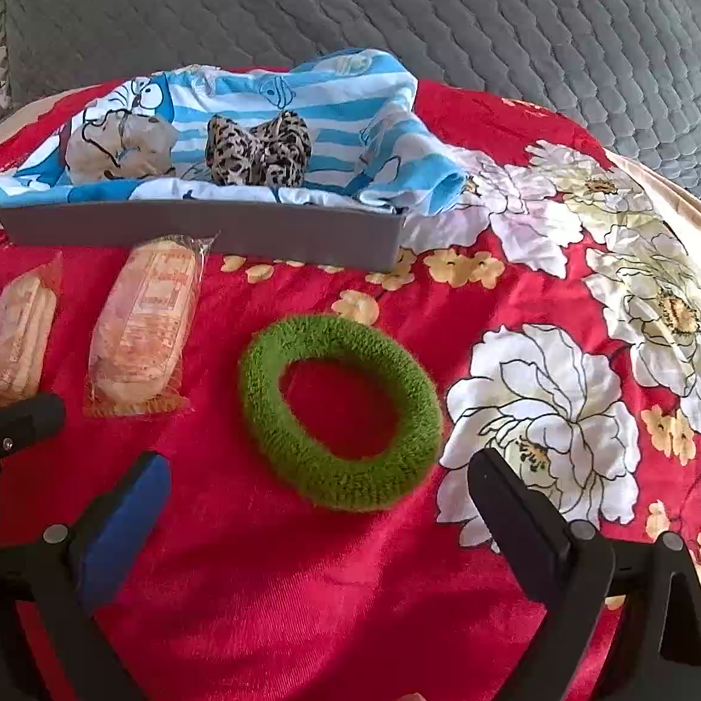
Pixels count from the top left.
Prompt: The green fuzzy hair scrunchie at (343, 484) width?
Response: 6.4 cm

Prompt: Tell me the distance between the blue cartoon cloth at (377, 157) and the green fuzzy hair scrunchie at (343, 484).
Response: 17.0 cm

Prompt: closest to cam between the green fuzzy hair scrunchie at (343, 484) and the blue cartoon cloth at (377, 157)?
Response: the green fuzzy hair scrunchie

